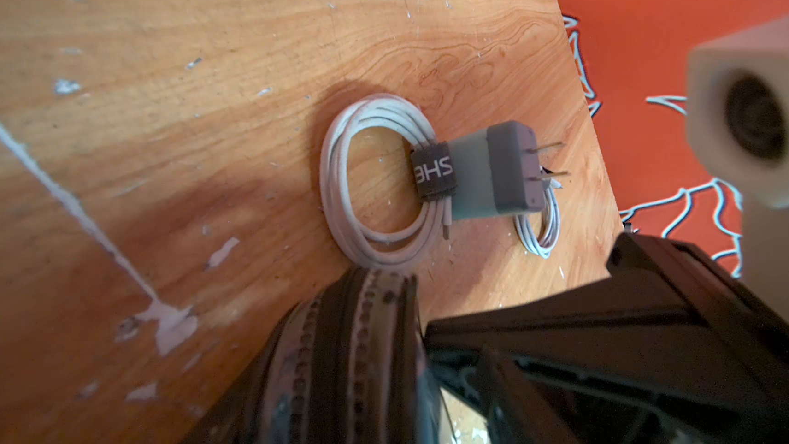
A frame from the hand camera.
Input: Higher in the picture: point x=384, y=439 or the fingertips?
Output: The fingertips.
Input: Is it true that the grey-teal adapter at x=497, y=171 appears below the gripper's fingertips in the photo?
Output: No.
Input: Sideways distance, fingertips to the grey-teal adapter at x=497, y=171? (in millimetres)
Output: Right 55 millimetres.
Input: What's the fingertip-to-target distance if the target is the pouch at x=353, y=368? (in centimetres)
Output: 3.2 centimetres.
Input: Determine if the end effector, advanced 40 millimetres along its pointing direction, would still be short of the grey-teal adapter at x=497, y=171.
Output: Yes.
